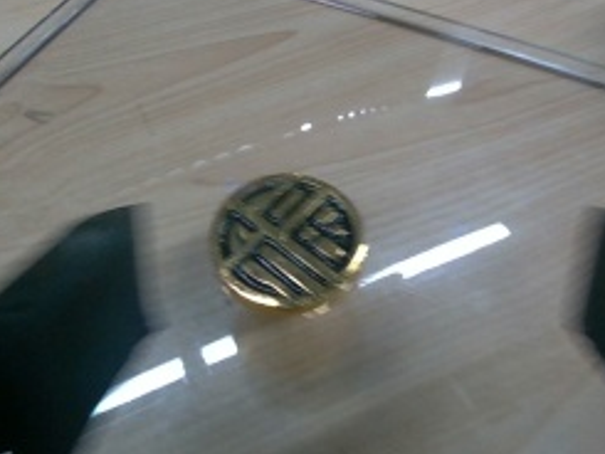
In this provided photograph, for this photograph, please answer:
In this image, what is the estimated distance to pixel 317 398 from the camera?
0.423 feet

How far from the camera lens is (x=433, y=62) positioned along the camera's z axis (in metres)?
0.192

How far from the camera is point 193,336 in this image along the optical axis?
0.448 feet

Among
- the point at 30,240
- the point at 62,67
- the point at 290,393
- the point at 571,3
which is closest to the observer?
the point at 290,393

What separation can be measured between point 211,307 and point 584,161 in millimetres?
125

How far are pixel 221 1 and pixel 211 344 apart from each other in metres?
0.139

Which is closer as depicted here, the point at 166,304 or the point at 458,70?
the point at 166,304

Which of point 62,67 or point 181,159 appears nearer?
point 181,159

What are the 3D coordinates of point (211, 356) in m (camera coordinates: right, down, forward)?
(-0.023, 0.032, 0.134)

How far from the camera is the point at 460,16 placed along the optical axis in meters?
0.207

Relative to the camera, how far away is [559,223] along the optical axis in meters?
0.156

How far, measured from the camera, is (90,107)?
0.178 m

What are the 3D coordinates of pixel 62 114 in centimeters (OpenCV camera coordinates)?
(-7.8, -3.7, 17.6)

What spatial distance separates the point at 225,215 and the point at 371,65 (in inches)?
4.02

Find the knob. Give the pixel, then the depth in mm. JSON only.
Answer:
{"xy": [292, 240], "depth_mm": 113}

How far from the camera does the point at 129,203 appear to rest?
0.157m

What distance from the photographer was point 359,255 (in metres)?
0.112
